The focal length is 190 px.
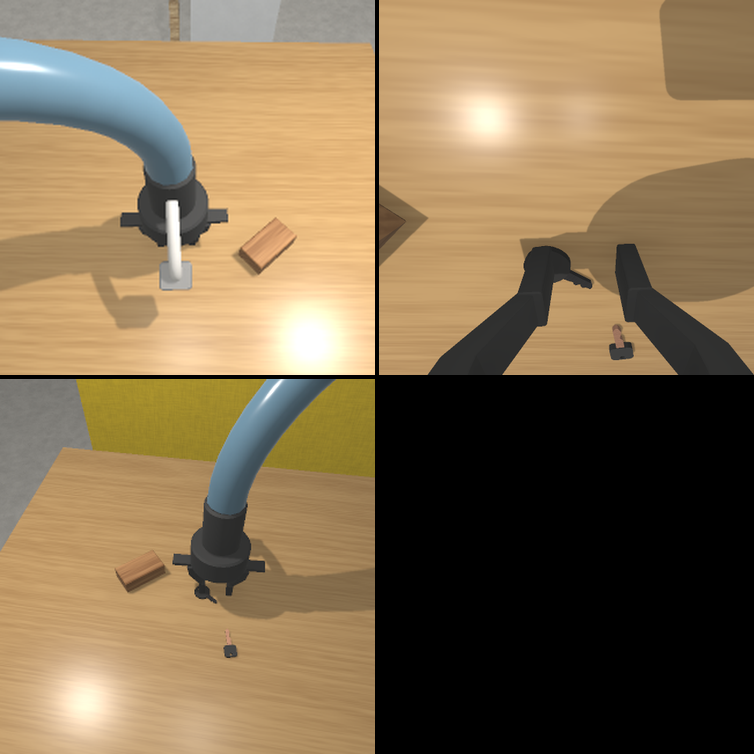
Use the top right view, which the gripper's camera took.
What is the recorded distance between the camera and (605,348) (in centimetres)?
14.5

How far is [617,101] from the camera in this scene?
0.218 ft

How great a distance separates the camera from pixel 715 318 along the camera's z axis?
0.120 meters

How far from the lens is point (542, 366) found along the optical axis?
164 millimetres

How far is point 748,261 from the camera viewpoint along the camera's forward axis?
0.095m

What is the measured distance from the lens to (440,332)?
0.145 metres

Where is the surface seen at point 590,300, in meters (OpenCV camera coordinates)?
(0.017, 0.073, 0.119)

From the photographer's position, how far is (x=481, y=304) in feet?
0.418

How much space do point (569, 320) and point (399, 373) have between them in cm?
16.8

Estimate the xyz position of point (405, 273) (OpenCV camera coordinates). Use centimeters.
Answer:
(-9.0, 4.9, 11.8)

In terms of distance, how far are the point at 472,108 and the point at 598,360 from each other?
0.203m

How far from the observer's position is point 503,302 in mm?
126

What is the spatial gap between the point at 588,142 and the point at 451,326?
0.160 metres

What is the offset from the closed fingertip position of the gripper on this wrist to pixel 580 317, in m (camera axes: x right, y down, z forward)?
(0.001, 0.051, 0.030)

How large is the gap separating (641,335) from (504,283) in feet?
0.362

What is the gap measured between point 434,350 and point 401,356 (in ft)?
0.095

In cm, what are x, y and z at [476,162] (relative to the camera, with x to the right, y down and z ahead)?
(-3.7, -1.1, 8.3)

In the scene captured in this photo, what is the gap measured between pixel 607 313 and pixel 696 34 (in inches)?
6.02

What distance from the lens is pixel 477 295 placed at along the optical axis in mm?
124
